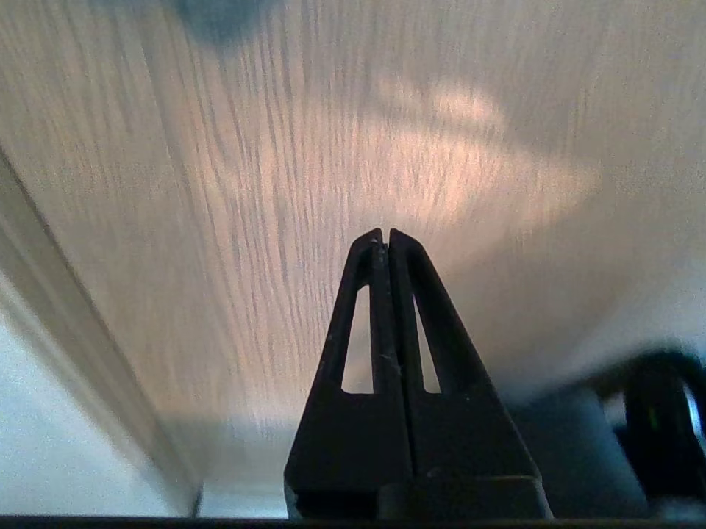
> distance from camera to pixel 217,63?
0.275 m
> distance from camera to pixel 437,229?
0.380 m
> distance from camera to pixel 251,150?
0.322 m
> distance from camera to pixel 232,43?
0.266 m
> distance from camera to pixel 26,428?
0.402 m
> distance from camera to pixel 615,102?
0.293 m
